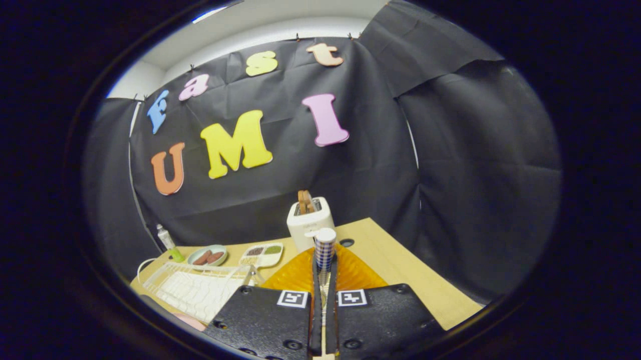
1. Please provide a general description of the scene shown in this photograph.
A fisheye view shows a gripper positioned over a light wooden tabletop that holds a white appliance, a white rack and several dishes. Behind the table hang black sheets of fabric, decorated with large colourful letters.
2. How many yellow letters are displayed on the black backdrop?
Two yellow letters
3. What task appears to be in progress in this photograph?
The gripper appears to be engaged in a food preparation task involving bread in a toaster.
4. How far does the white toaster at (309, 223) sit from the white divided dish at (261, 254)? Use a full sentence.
Measured in 3D, the distance from the white divided dish at (261, 254) to the white toaster at (309, 223) is 28.6 cm.
